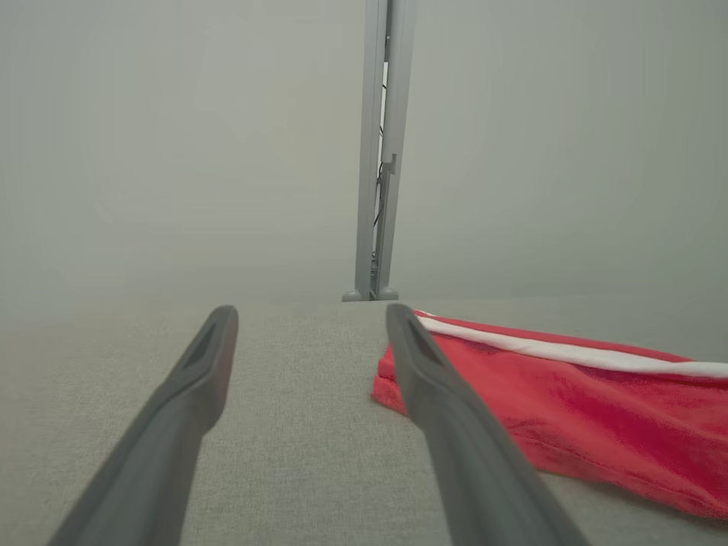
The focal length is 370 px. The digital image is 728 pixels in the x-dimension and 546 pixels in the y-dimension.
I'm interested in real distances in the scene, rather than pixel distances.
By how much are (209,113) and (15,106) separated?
0.972 ft

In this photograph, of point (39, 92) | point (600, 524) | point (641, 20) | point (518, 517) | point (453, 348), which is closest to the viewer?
point (518, 517)

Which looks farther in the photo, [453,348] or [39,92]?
[39,92]

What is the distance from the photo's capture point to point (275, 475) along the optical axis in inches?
8.66

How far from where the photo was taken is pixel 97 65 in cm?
50.7

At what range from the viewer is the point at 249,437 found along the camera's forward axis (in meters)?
0.24

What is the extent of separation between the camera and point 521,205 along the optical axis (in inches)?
28.14

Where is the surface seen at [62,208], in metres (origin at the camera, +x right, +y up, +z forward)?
(-0.510, 0.112, 0.572)

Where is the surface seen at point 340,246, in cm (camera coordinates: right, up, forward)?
(-4.4, 5.0, 68.7)

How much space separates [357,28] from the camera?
56.3cm

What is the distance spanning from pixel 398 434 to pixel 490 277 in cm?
56.5

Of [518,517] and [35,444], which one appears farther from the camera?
[35,444]

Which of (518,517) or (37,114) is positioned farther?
(37,114)

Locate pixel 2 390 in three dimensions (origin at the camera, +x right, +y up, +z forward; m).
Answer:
(-0.308, -0.101, 0.271)

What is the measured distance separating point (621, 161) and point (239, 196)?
2.199 ft

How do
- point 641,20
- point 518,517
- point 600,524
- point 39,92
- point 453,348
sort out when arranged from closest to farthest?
point 518,517 → point 600,524 → point 453,348 → point 39,92 → point 641,20

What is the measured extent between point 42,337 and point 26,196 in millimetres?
365

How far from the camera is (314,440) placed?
246 mm

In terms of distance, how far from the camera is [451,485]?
0.07 metres

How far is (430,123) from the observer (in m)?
0.64

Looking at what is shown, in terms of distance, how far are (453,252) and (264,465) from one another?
58.1 centimetres

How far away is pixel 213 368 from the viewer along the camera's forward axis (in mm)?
75

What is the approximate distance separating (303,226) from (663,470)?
55.5 cm
